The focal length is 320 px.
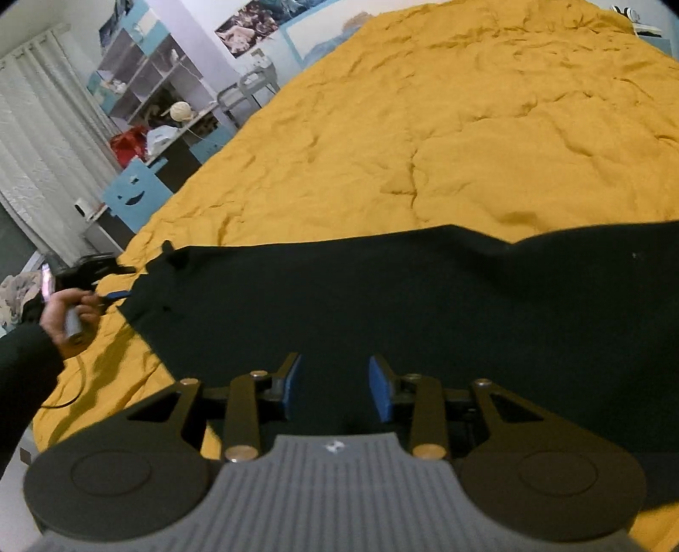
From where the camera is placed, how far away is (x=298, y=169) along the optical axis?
0.585m

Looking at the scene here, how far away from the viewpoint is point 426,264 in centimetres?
26.1

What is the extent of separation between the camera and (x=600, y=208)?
0.202 m

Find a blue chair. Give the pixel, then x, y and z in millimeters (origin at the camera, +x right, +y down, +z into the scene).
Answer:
[133,191], at (-1213, -513, 1589)

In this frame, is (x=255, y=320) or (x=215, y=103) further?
(x=215, y=103)

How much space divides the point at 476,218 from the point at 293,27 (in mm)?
1829

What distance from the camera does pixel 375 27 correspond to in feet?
3.366

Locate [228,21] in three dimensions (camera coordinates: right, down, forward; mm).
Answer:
(-684, -1596, 1463)

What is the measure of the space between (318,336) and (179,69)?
2.259m

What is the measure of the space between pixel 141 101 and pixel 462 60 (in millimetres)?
2375

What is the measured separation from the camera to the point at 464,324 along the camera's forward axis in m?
0.206

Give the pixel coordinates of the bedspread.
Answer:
(468, 127)

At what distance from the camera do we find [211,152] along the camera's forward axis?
6.080ft

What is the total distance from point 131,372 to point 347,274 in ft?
1.094

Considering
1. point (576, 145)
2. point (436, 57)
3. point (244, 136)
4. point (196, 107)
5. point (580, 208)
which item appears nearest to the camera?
point (580, 208)

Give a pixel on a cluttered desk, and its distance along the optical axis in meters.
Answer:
(170, 131), 1.861 meters

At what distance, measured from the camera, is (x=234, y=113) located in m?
1.651

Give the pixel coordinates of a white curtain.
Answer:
[37,148]

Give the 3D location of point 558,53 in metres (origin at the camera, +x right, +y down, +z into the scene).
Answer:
(0.474, -0.492, 0.453)

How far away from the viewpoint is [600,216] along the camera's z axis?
19.8cm

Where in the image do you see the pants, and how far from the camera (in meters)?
[426, 297], 0.239 meters

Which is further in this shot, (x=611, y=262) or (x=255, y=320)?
(x=255, y=320)
